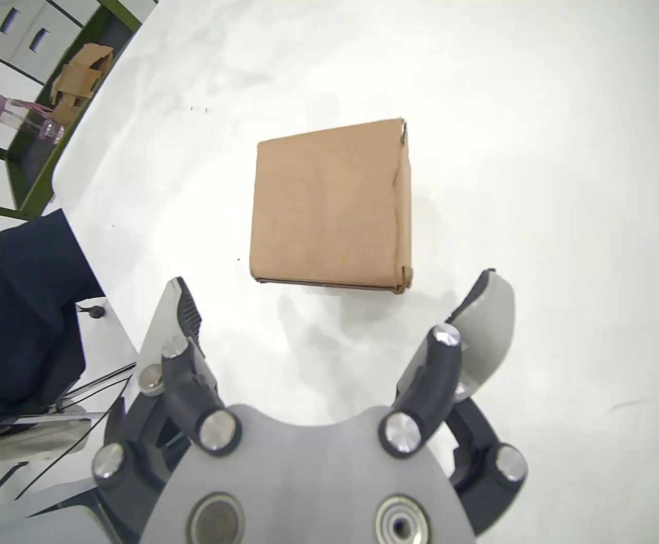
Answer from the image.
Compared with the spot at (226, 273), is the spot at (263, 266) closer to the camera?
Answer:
Yes
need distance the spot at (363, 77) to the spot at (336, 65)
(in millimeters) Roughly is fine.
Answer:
The Euclidean distance from the spot at (363, 77) to the spot at (336, 65) measures 30 mm.
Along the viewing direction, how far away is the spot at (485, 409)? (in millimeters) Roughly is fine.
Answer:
The camera sees the spot at (485, 409) at a depth of 163 mm.
